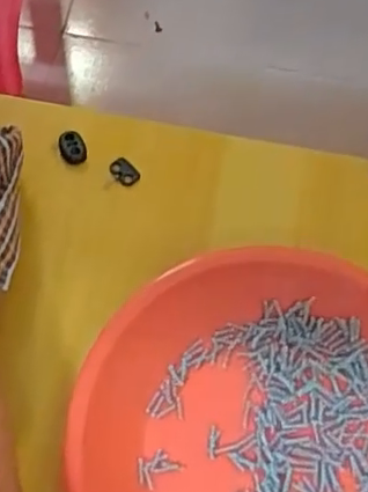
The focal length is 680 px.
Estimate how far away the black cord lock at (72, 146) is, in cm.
41.2
